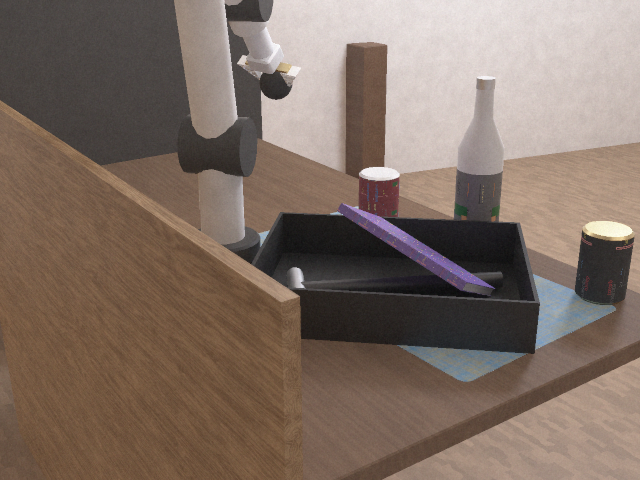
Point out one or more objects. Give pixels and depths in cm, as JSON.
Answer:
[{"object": "ball", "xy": [274, 86], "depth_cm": 158.9}]

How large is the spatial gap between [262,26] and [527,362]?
78.1cm

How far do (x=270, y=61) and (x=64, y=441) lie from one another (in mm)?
848

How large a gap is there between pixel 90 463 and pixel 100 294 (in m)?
0.440

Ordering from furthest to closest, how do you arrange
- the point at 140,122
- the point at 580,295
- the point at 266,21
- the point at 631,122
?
the point at 631,122
the point at 140,122
the point at 266,21
the point at 580,295

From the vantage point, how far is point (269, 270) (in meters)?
1.272

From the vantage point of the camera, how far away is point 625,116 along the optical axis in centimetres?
446.1

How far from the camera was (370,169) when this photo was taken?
1.477 m

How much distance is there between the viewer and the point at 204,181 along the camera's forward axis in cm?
130.6

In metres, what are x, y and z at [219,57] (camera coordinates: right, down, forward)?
(-0.151, -0.274, 1.204)

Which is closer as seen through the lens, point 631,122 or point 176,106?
point 176,106

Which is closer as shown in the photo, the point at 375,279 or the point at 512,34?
the point at 375,279

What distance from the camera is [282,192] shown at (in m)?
1.705

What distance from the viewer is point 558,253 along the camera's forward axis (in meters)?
3.065

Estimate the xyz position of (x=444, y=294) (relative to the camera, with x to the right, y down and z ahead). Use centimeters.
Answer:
(19.1, 8.4, 123.1)

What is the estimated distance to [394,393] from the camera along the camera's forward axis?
982mm

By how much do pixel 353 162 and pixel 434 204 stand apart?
47.6cm

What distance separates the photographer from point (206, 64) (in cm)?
120.0
